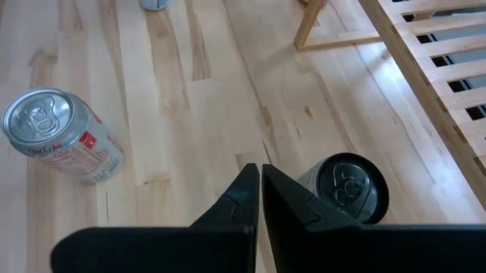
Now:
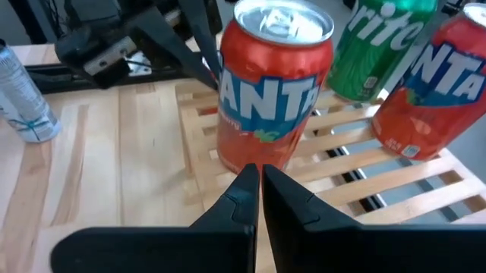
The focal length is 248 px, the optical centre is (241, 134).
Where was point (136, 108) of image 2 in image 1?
out of view
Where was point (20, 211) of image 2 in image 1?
[165, 67]
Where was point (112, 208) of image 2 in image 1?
[239, 71]
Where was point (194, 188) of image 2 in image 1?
[304, 60]
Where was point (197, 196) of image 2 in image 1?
[308, 67]
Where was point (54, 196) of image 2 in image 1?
[187, 57]
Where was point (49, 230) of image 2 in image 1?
[194, 83]
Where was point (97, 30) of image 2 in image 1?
out of view
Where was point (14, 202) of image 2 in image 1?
[157, 60]
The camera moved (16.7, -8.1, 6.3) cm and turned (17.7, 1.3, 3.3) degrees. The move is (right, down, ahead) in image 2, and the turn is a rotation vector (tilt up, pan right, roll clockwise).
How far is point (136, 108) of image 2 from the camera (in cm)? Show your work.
In image 1: out of view, so can't triangulate
Estimated depth ≈ 47.7 cm
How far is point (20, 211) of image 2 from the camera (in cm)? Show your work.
In image 1: (165, 67)
Lens distortion: small
Corrected for the turn = (165, 67) rotated by (-17.7, -1.3, -3.3) degrees = (160, 149)
Disparity in x = 160 - 20 = 140 px
Pixels from centre = 160 - 241 = -81 px
Depth = (focal length * move right - pixels from centre * move ahead) / disparity = (248 * 16.7 - (-81) * 6.3) / 140 = (4141.6 - (-510.3)) / 140 = 4651.9 / 140 = 33.2 cm
